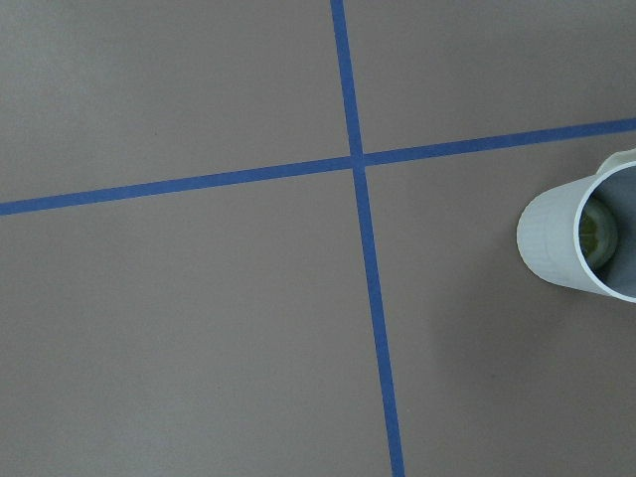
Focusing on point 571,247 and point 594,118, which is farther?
point 594,118

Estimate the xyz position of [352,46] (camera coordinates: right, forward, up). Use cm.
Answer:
(2.7, 36.8, 15.5)

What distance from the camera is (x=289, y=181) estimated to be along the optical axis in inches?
14.52

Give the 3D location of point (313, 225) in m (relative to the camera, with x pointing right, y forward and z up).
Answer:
(-0.004, 0.368, 0.013)

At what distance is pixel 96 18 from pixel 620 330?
0.49 meters

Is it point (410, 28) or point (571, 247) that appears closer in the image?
point (571, 247)

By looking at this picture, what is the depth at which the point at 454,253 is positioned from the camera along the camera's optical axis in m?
0.36

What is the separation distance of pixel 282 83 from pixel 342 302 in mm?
181

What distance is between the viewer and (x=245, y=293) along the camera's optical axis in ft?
1.21

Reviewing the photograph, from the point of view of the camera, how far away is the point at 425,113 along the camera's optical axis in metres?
0.37

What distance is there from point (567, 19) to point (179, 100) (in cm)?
31.5

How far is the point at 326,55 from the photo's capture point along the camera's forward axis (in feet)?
1.21

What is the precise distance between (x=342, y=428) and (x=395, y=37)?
1.029 ft

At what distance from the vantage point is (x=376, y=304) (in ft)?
1.20

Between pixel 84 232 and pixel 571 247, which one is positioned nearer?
pixel 571 247

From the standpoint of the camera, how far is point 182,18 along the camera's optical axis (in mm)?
371

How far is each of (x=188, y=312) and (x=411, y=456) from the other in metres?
0.21

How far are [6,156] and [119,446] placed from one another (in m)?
0.25

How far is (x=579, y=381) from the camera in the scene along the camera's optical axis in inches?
14.26

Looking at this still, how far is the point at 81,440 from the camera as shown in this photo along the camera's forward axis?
37.4 cm

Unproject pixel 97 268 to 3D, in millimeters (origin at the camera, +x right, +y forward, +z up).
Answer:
(-178, 373, -22)
